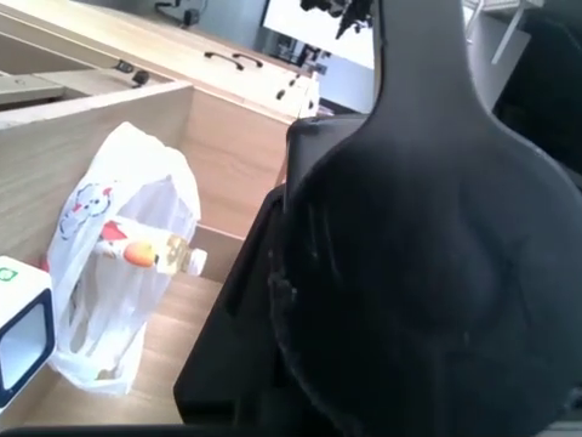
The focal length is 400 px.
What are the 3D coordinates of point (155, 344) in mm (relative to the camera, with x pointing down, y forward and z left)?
(258, 838, 276)

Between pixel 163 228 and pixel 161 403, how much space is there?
12.86 inches

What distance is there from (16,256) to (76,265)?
6.1cm

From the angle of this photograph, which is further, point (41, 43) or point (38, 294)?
point (41, 43)

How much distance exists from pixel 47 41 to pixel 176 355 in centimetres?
73.0

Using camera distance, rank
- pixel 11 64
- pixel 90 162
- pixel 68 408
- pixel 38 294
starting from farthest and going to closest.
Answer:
pixel 11 64
pixel 68 408
pixel 90 162
pixel 38 294

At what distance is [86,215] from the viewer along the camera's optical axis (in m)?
0.51

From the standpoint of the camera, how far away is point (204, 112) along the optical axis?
3.088 feet

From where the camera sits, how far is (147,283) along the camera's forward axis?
676 mm

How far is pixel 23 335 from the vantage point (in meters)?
0.41

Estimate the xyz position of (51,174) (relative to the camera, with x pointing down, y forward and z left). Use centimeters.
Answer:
(-5.1, 47.3, 27.3)

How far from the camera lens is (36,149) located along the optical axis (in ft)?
1.41

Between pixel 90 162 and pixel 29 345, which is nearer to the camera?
pixel 29 345

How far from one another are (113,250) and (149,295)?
0.14m

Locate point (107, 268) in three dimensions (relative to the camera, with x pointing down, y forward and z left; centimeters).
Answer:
(8.1, 66.2, 29.5)

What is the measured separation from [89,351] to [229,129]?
1.802 ft

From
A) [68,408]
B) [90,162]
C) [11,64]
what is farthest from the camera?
[11,64]

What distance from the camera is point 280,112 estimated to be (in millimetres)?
945

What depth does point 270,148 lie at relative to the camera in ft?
3.17

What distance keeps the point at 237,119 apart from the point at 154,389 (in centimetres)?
59.5

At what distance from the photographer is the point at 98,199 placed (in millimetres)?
511

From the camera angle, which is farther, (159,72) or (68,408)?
(159,72)

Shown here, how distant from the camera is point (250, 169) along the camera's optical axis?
3.235 ft
